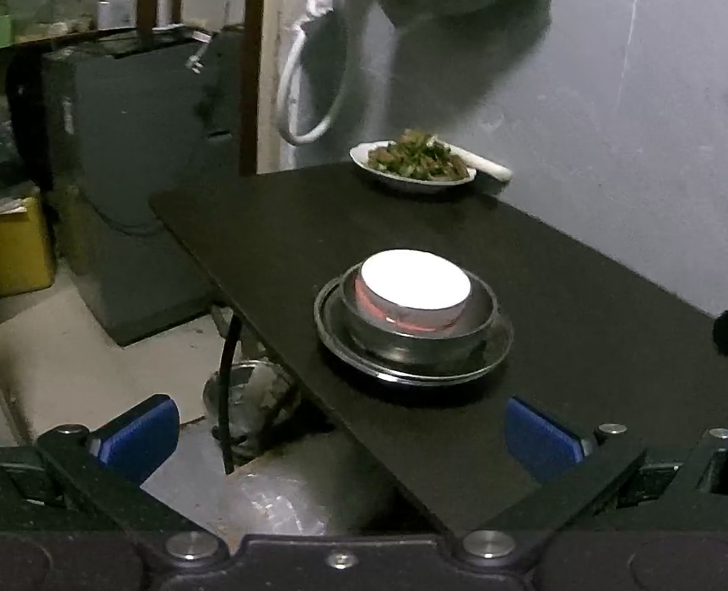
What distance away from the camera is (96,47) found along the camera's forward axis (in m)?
1.09

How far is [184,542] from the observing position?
0.192 feet

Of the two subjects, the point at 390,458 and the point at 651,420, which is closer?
the point at 390,458

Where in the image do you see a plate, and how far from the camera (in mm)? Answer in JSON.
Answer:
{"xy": [491, 346], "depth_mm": 400}

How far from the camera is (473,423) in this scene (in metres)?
0.37

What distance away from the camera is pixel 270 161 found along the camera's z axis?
3.386 ft

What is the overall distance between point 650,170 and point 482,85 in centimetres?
29.8

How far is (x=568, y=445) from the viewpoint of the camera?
0.11 metres

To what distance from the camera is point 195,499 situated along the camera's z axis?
1045mm

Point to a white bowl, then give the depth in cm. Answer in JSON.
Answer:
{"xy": [416, 278], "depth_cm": 38.7}

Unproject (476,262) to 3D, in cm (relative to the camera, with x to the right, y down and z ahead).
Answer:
(13.1, -3.8, 58.2)

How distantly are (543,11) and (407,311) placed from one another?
52.7 cm

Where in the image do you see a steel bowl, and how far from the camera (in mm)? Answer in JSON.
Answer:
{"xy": [416, 328], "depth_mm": 363}

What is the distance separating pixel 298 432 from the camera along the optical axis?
107.7cm

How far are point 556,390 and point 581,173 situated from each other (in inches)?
14.58

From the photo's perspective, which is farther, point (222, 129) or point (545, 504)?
point (222, 129)

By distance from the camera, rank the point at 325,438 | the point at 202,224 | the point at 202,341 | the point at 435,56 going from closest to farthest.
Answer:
the point at 202,224, the point at 435,56, the point at 325,438, the point at 202,341

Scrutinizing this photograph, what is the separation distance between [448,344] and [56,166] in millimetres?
1405

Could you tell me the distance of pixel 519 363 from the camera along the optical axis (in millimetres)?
437

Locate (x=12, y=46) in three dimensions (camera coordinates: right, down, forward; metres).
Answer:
(-1.256, -0.884, 1.331)
